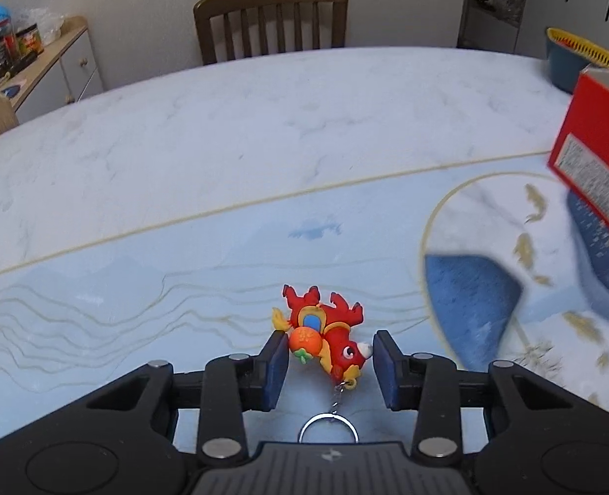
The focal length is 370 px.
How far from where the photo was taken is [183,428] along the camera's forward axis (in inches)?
6.58

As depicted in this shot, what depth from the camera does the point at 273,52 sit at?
104.8 cm

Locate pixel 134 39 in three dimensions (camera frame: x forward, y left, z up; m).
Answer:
(0.908, 0.530, 0.629)

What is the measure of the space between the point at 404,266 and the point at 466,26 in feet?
10.686

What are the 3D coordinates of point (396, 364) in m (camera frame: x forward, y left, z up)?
(0.107, -0.028, -0.036)

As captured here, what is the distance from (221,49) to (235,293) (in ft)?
3.253

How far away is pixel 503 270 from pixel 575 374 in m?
0.089

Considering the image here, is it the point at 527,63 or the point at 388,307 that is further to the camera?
the point at 527,63

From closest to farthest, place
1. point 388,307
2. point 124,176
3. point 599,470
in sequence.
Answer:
point 599,470, point 388,307, point 124,176

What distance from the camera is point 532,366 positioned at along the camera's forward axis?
7.13 inches

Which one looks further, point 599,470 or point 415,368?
point 415,368

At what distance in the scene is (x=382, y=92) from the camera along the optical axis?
0.398 metres

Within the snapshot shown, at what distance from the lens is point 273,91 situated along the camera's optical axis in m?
0.403

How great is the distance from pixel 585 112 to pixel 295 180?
266 millimetres

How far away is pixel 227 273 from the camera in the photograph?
23.8 centimetres

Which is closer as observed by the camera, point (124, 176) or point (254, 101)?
point (124, 176)

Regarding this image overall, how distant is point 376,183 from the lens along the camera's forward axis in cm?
29.0

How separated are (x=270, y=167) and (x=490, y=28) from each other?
9.717ft

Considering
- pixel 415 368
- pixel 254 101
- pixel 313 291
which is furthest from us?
pixel 254 101

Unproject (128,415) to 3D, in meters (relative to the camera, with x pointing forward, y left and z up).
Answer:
(0.068, 0.039, -0.036)

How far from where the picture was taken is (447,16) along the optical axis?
111.9 cm

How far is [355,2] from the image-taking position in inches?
40.23

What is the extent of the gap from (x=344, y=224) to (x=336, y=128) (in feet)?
0.424
